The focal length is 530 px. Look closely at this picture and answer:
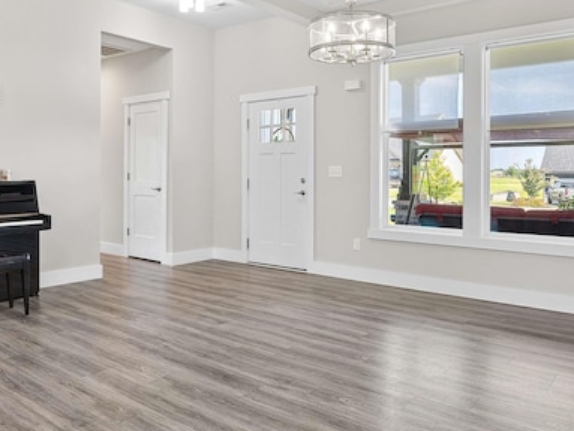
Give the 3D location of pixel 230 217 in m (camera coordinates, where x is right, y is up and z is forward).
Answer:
(-0.74, -0.02, 6.92)

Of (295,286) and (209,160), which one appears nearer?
(295,286)

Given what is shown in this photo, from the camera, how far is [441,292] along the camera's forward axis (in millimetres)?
5146

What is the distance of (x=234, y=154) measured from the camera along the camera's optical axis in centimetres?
682

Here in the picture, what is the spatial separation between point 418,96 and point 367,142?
702 mm

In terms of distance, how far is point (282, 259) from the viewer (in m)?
6.44

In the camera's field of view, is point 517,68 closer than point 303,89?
Yes

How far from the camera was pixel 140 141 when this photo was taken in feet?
22.7

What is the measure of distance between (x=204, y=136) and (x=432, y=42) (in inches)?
125

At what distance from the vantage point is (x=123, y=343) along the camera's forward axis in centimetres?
363

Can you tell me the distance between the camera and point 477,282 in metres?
4.95

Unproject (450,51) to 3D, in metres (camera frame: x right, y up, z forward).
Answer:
(1.56, 1.57, 5.01)

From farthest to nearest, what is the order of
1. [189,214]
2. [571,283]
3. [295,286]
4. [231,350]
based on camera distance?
1. [189,214]
2. [295,286]
3. [571,283]
4. [231,350]

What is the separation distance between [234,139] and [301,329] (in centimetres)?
344

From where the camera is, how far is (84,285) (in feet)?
17.8

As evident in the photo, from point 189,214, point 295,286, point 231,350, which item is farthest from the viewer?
point 189,214

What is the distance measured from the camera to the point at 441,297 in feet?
16.5

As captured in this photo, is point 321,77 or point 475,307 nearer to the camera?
point 475,307

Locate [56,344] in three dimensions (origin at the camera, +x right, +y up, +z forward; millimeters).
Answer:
(-1534, -854, 3589)

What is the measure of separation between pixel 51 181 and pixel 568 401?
15.4 ft

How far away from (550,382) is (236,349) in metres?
1.86

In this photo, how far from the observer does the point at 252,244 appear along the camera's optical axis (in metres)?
6.71

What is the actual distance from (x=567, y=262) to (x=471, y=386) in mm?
2085
